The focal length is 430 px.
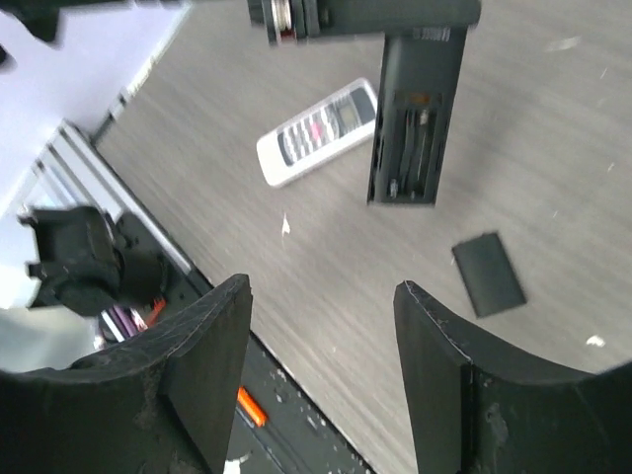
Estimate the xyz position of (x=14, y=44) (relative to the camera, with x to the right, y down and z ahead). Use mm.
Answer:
(-370, -236, 534)

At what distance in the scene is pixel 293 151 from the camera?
427mm

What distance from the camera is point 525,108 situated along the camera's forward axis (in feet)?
1.153

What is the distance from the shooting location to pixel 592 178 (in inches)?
12.58

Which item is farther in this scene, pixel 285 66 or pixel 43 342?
pixel 43 342

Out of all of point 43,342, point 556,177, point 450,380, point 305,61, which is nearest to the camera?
point 450,380

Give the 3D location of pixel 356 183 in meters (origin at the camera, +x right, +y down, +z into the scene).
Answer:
(0.040, -0.051, 0.407)

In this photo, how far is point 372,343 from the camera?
1.213ft

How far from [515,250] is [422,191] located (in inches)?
5.75

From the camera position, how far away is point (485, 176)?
1.165 ft

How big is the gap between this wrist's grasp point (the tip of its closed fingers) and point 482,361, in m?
0.081

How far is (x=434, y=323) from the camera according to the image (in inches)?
3.82

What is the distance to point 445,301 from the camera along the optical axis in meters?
0.349

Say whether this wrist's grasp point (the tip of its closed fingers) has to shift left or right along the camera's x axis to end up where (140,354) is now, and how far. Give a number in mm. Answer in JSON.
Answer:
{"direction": "left", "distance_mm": 35}

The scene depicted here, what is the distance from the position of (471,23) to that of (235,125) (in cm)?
33.8

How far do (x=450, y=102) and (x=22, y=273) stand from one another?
334 mm

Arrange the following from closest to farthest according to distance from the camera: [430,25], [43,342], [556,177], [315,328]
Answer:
1. [430,25]
2. [556,177]
3. [315,328]
4. [43,342]

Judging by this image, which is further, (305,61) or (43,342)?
(43,342)

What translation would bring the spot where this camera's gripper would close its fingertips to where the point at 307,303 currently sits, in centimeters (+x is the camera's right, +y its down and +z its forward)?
(-1.0, 4.6, 25.6)

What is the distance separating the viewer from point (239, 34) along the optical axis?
1.692 feet

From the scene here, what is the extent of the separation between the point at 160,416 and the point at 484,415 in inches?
1.99

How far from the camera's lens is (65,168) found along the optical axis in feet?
1.999

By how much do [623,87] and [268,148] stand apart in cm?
31.4

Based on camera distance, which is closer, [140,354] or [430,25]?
[140,354]

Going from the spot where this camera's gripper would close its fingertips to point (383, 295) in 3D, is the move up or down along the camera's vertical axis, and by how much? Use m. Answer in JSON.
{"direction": "down", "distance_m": 0.034}

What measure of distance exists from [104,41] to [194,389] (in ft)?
2.148

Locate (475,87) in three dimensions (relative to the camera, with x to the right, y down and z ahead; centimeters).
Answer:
(14.2, -13.3, 37.4)
